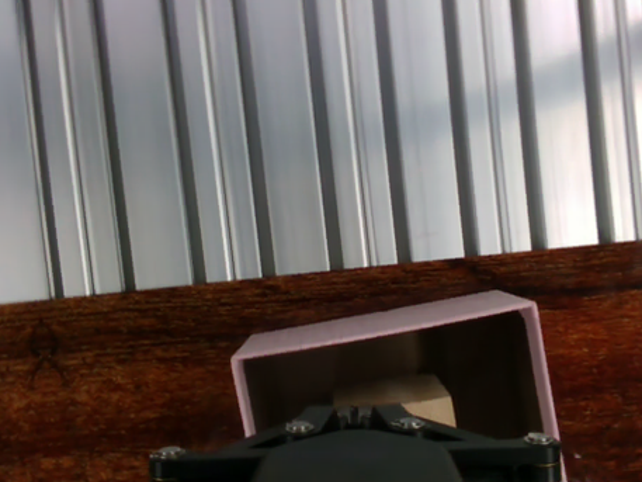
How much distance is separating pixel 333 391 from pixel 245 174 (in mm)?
136

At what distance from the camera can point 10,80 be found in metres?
0.376

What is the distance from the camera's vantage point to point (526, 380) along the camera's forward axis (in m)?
0.329

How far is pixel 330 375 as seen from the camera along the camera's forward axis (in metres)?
0.369

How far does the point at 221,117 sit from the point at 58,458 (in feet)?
0.714

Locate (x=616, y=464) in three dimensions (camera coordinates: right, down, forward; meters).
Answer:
(0.176, 0.134, 0.369)

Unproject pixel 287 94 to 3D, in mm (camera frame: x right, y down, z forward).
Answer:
(-19, -85, 374)

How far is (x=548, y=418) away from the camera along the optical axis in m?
0.299

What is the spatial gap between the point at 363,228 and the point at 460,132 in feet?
0.264

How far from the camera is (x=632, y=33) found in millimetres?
371

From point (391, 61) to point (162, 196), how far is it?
15.5 centimetres

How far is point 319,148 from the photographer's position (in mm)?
374

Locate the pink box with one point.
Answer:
(382, 336)

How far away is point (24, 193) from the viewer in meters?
0.375

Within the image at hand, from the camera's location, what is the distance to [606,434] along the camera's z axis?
0.369 m
